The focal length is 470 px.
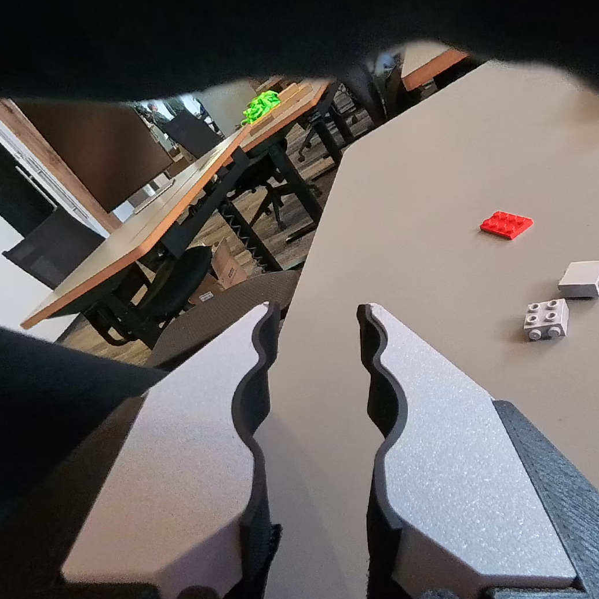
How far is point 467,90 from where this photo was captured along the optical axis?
562mm

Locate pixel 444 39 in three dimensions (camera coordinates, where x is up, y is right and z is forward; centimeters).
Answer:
(3.4, 2.0, 6.7)

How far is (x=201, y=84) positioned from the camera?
8.4 centimetres

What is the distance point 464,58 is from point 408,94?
14.91 inches

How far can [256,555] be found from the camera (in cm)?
7.1

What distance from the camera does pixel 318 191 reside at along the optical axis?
3675 millimetres

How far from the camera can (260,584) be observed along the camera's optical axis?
19.2cm

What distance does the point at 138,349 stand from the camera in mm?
2988

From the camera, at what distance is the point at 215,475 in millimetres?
76

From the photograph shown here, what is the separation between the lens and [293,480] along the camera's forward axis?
0.231m

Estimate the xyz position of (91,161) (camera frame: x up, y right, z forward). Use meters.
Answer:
(0.627, -0.975, 2.346)

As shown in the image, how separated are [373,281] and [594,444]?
0.674ft

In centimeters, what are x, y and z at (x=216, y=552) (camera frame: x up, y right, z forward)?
(-3.7, -1.2, 6.5)

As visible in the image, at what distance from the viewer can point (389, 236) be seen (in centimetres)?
38.6
